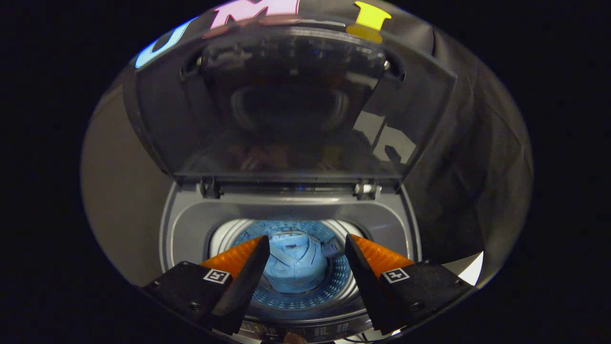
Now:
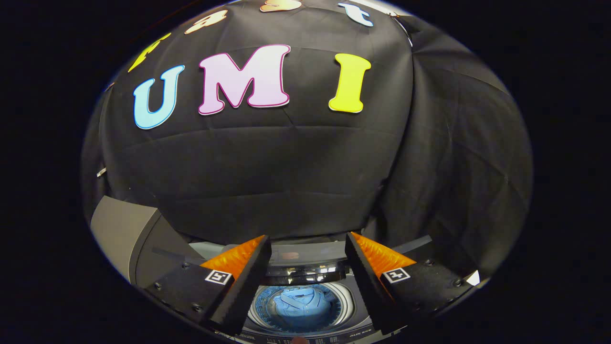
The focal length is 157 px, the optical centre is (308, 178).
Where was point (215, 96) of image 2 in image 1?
[224, 24]
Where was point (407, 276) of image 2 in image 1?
on the gripper
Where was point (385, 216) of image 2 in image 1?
hidden
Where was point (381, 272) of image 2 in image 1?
on the gripper
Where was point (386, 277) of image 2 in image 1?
on the gripper
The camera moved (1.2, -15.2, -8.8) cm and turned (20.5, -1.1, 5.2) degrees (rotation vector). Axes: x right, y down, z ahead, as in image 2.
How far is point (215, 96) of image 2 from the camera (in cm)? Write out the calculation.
Same point in image 1: (224, 24)
Lens distortion: too large to triangulate
Depth by eye ≈ 42.5 cm
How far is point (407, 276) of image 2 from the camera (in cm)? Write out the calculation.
Same point in image 1: it moves with the camera, so can't triangulate
Depth by eye ≈ 5.9 cm
